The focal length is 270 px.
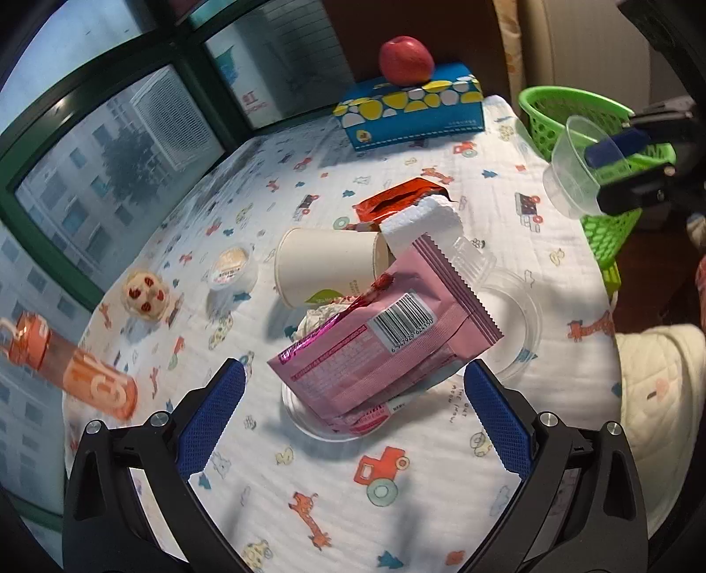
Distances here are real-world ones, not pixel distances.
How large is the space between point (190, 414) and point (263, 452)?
0.506 ft

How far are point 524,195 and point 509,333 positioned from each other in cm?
16.0

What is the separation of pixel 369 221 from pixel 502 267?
12.0cm

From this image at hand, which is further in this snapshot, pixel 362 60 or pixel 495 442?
pixel 362 60

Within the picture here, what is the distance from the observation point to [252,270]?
298 mm

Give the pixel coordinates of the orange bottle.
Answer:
[75,370]

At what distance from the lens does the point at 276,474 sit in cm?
17.0

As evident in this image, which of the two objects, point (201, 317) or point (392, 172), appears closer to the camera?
point (201, 317)

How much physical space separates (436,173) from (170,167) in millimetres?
658

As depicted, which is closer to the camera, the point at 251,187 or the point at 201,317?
the point at 201,317

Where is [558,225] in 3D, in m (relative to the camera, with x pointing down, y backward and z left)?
(-0.057, -0.203, -0.195)

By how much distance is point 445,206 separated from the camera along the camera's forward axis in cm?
18.9

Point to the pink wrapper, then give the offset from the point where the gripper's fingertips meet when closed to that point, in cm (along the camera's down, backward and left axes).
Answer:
(388,348), offset (-0.2, -0.7, -1.8)

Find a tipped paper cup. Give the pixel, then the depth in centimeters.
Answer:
[329, 270], 21.3 centimeters

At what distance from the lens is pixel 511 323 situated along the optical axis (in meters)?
0.178

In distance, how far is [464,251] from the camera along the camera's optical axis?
17.7 centimetres

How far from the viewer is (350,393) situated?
14.5 centimetres

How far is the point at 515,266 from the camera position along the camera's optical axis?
0.663 feet

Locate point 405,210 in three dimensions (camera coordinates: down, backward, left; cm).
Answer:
(-5.7, -20.2, -3.9)

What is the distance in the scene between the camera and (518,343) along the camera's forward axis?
167 mm

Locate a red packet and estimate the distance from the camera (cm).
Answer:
(399, 200), 23.6 cm

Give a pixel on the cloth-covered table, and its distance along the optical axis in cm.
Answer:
[397,507], 13.3 cm
